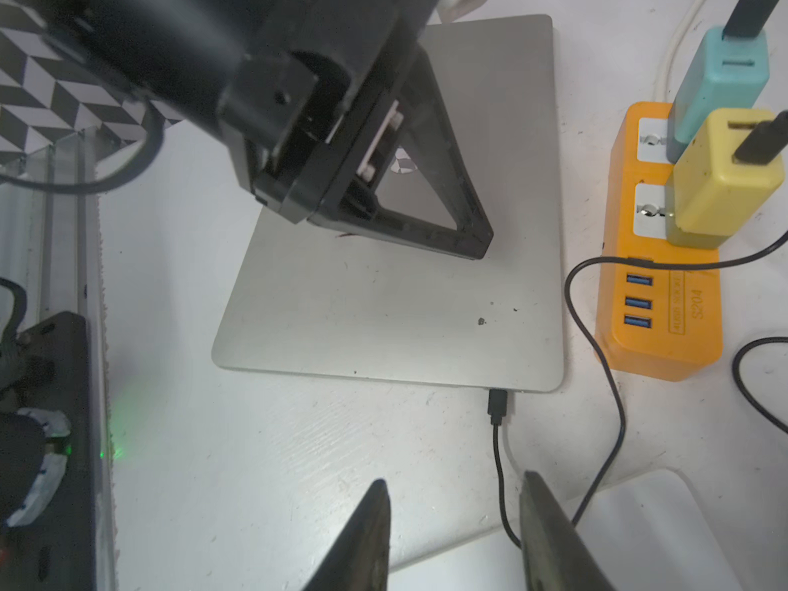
- So is the yellow adapter seen at [724, 183] left of the fingers, or right of them? Return JSON.
- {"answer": "right"}
- Operator question: is the silver laptop seen at [398, 313] on the right of the gripper? Return JSON.
- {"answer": false}
- Lateral shift needed to align the end effector with the black charger plug seen at [498, 404] (mm)? Return JSON. Positive means right.
- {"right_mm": 41}
- How far to the side of the end effector does the teal adapter seen at [719, 79] lie (mm)? Return JSON. Positive means right.
- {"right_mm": 134}
- Before grasping the orange power strip seen at [668, 350], does the gripper need to go left? Return JSON.
- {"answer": false}
- remaining fingertip advance to the yellow adapter seen at [724, 183] (mm)? Return JSON.
- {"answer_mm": 81}
- how far till the fingertips are even with the orange power strip seen at [668, 350]
Measure in mm. Return JSON.
- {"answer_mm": 69}
